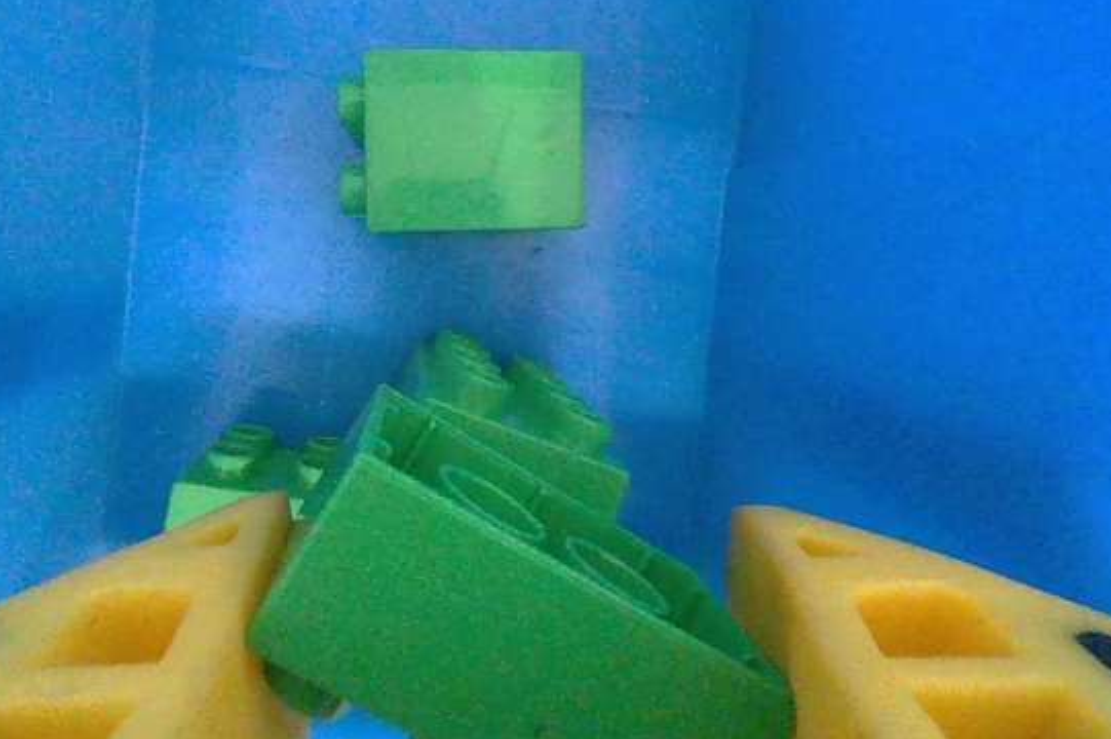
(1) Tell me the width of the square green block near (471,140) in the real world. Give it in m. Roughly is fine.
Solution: 0.04 m.
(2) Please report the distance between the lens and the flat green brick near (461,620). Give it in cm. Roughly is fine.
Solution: 7 cm.
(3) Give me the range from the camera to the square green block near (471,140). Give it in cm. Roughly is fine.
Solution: 14 cm.
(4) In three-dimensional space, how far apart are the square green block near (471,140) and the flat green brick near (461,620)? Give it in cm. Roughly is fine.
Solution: 9 cm.
